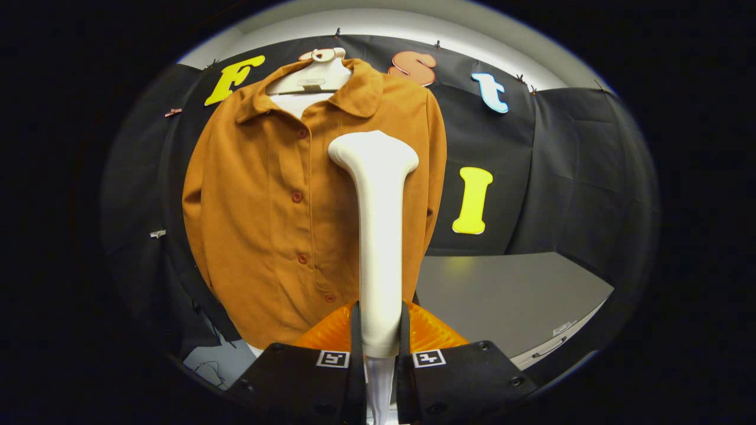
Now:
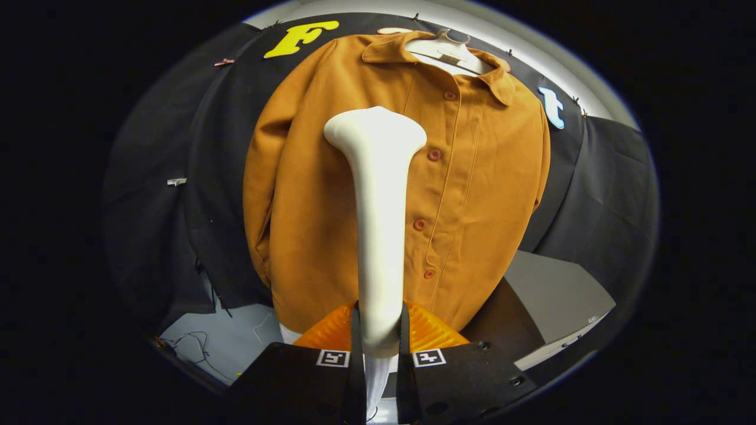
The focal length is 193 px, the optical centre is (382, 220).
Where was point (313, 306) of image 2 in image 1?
[258, 330]
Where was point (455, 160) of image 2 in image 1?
[315, 197]
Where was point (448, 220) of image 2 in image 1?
[326, 252]
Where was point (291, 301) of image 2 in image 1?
[243, 327]
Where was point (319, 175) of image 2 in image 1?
[224, 230]
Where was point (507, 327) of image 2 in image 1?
hidden
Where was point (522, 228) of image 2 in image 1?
[418, 245]
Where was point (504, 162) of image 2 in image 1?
hidden
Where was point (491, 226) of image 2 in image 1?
hidden
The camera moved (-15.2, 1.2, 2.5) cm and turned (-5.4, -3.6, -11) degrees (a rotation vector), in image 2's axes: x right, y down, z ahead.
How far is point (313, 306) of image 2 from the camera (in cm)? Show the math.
Same point in image 1: (258, 330)
Lens distortion: too large to triangulate
Estimated depth ~ 26.7 cm
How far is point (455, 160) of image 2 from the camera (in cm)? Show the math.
Same point in image 1: (315, 197)
Lens distortion: too large to triangulate
Estimated depth ~ 21.6 cm
